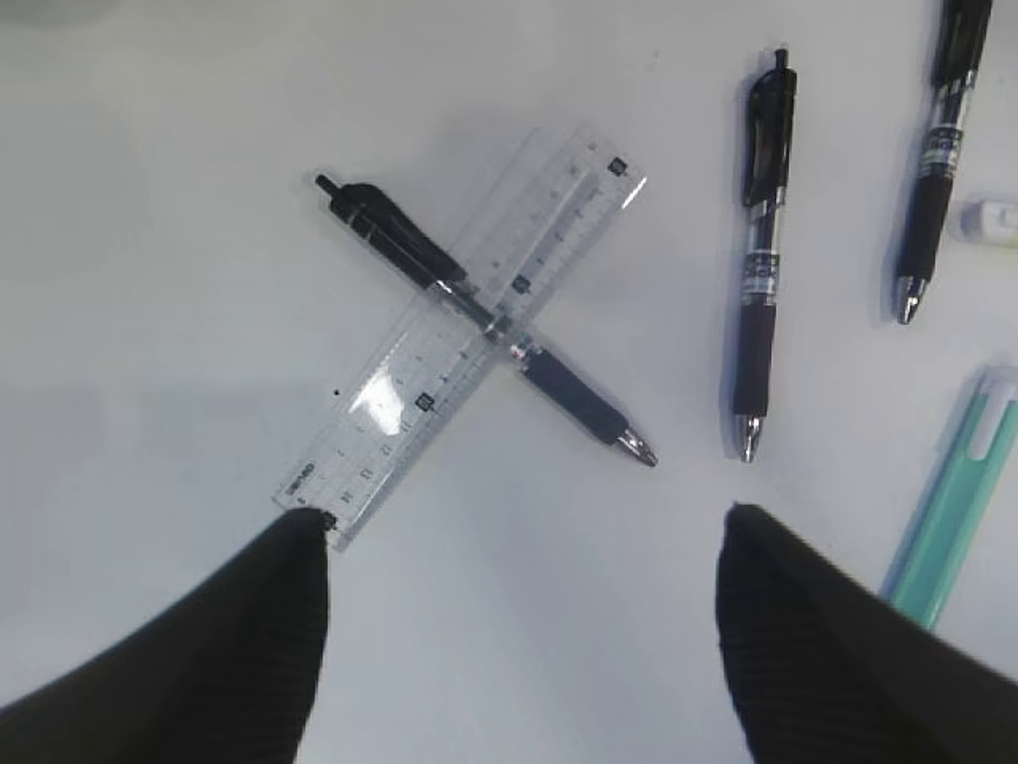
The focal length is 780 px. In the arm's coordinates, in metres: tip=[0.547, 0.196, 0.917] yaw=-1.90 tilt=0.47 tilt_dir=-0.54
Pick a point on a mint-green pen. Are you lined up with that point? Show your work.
Mint-green pen: pixel (966, 484)
Where the gripper would land: (473, 490)
Error right in the picture ≈ 0.169 m
Error up in the picture ≈ 0.004 m
Picture right, in the arm's axes = (cos(yaw), sin(yaw)) = (cos(-1.90), sin(-1.90)) = (-0.323, -0.946)
Picture up, in the arm's axes = (-sin(yaw), cos(yaw)) = (0.946, -0.323)
Move = error right × picture right + error up × picture up = 0.169 × (-0.323, -0.946) + 0.004 × (0.946, -0.323) = (-0.051, -0.161) m
Goal = tip + move = (0.547, 0.196) + (-0.051, -0.161) = (0.496, 0.035) m
Distance to move = √((-0.051)² + (-0.161)²) = 0.169 m
Lined up (within 0.02 m)? 0.169 ≥ 0.02, so no
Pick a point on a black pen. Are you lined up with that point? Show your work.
Black pen: pixel (772, 96)
Where the gripper would land: (473, 490)
Error right in the picture ≈ 0.103 m
Error up in the picture ≈ 0.139 m
Picture right, in the arm's axes = (cos(yaw), sin(yaw)) = (cos(-1.90), sin(-1.90)) = (-0.323, -0.946)
Picture up, in the arm's axes = (-sin(yaw), cos(yaw)) = (0.946, -0.323)
Move = error right × picture right + error up × picture up = 0.103 × (-0.323, -0.946) + 0.139 × (0.946, -0.323) = (0.098, -0.142) m
Goal = tip + move = (0.547, 0.196) + (0.098, -0.142) = (0.645, 0.054) m
Distance to move = √(0.098² + (-0.142)²) = 0.173 m
Lined up (within 0.02 m)? 0.173 ≥ 0.02, so no
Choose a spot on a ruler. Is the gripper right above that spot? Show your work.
Ruler: pixel (549, 207)
Where the gripper would land: (473, 490)
Error right in the picture ≈ 0.024 m
Error up in the picture ≈ 0.097 m
Picture right, in the arm's axes = (cos(yaw), sin(yaw)) = (cos(-1.90), sin(-1.90)) = (-0.323, -0.946)
Picture up, in the arm's axes = (-sin(yaw), cos(yaw)) = (0.946, -0.323)
Move = error right × picture right + error up × picture up = 0.024 × (-0.323, -0.946) + 0.097 × (0.946, -0.323) = (0.084, -0.054) m
Goal = tip + move = (0.547, 0.196) + (0.084, -0.054) = (0.631, 0.142) m
Distance to move = √(0.084² + (-0.054)²) = 0.100 m
Lined up (within 0.02 m)? 0.100 ≥ 0.02, so no
